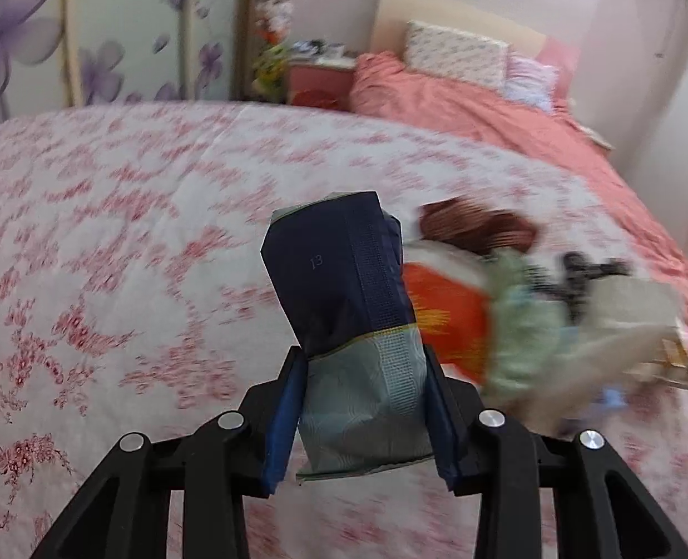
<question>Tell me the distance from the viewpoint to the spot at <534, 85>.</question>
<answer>1768 millimeters</answer>
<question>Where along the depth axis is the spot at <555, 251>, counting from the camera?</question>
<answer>295 millimeters</answer>
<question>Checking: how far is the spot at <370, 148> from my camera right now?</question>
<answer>374 millimeters</answer>
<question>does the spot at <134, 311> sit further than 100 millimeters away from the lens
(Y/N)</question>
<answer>Y</answer>
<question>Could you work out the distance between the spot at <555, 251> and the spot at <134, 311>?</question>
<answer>362 millimeters</answer>
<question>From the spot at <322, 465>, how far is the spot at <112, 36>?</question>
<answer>1358 millimeters</answer>
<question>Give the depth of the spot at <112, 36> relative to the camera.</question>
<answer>748 millimeters</answer>
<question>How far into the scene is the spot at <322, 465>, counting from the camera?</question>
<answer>101 millimeters</answer>
